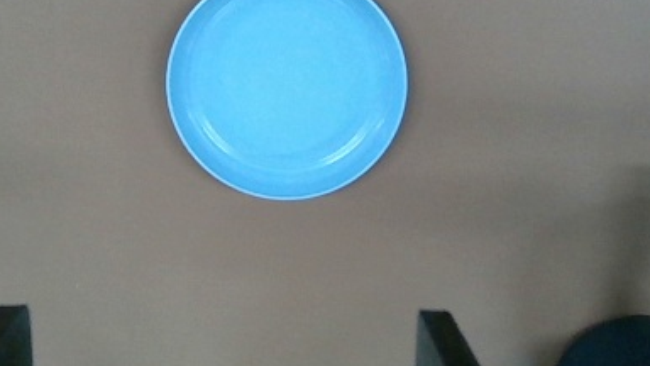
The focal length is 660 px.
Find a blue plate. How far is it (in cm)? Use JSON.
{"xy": [286, 66], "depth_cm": 56.0}
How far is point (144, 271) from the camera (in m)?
0.617
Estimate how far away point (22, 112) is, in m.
0.580
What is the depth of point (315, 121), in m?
0.570
